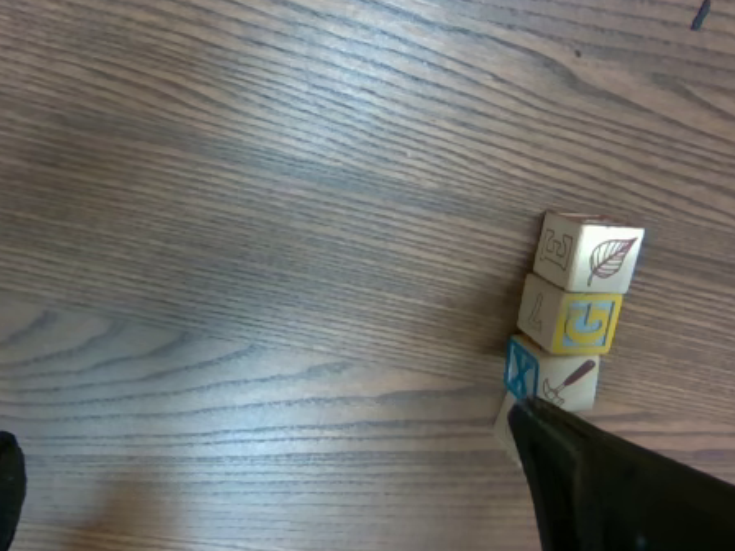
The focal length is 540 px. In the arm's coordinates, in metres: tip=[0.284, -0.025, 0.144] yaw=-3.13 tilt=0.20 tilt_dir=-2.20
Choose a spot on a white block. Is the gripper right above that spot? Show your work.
White block: pixel (588, 251)
Spot straight below the gripper: (249, 248)
Gap right in the image ≈ 0.144 m
Gap up in the image ≈ 0.004 m
Image right, in the arm's axes = (cos(yaw), sin(yaw)) = (cos(-3.13), sin(-3.13)) = (-1.000, -0.012)
Image up, in the arm's axes = (-sin(yaw), cos(yaw)) = (0.012, -1.000)
Move = gap right × image right + gap up × image up = 0.144 × (-1.000, -0.012) + 0.004 × (0.012, -1.000) = (-0.144, -0.006) m
Goal = tip + move = (0.284, -0.025) + (-0.144, -0.006) = (0.140, -0.031) m
Distance to move = √((-0.144)² + (-0.006)²) = 0.144 m
Lined up (within 0.02 m)? 0.144 ≥ 0.02, so no
